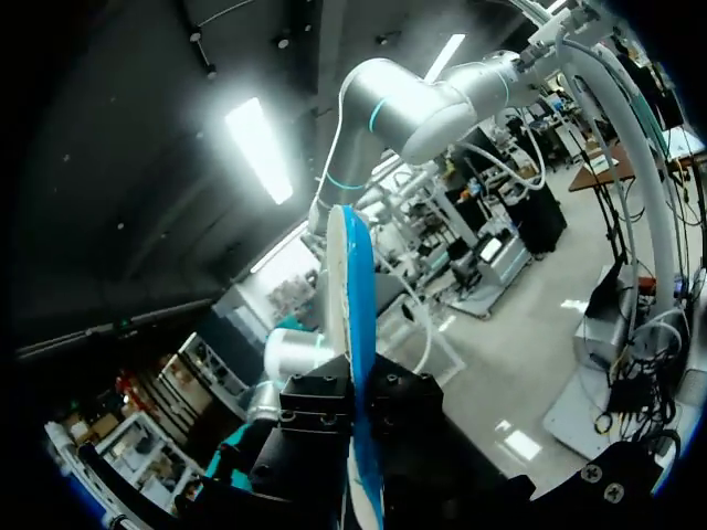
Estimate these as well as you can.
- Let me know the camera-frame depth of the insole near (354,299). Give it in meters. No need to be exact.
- Approx. 0.09m
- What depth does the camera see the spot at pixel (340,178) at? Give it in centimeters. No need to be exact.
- Approx. 41cm
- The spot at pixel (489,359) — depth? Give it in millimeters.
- Approx. 1238mm
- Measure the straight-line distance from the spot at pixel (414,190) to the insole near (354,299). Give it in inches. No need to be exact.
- Approx. 68in
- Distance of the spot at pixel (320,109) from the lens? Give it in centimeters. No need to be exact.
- Approx. 256cm
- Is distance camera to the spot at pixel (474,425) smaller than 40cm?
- No
